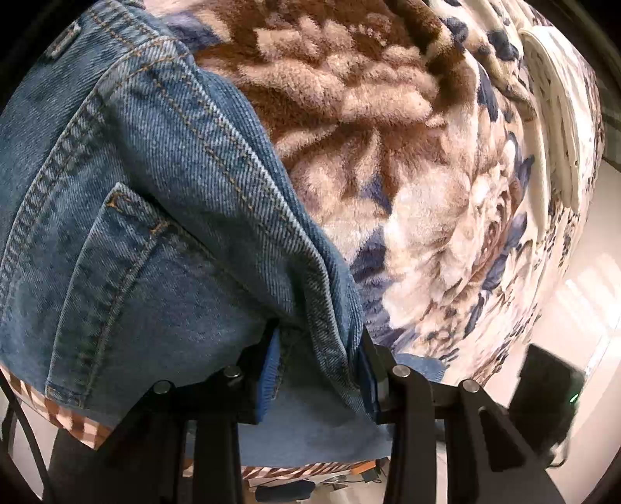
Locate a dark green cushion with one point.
I can't see the dark green cushion here.
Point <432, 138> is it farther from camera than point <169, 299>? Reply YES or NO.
YES
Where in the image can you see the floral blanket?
<408, 163>
